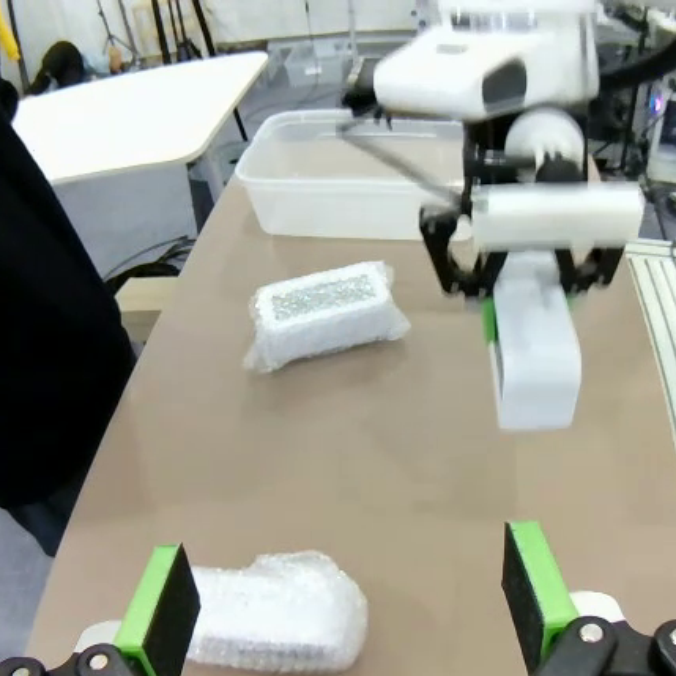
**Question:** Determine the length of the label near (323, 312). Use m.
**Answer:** 0.150

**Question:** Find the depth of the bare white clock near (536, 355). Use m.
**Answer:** 0.325

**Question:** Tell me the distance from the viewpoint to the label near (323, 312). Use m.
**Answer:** 0.588

